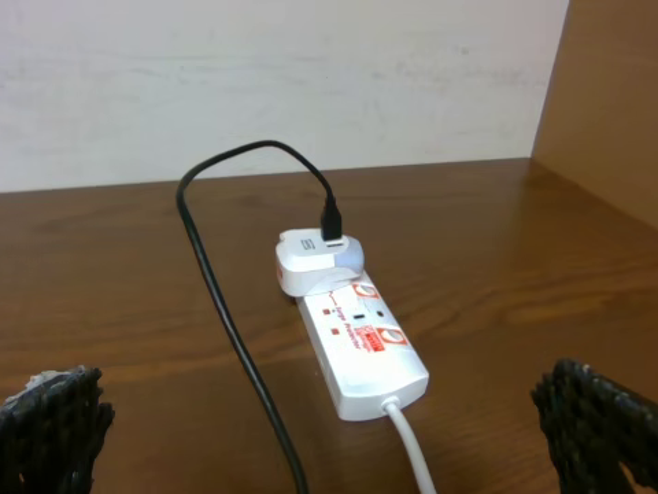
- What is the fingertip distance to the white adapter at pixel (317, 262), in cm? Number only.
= 25.5
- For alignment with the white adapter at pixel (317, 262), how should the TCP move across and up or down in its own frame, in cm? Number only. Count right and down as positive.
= 0.3, 8.6
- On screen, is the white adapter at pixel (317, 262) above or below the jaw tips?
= above
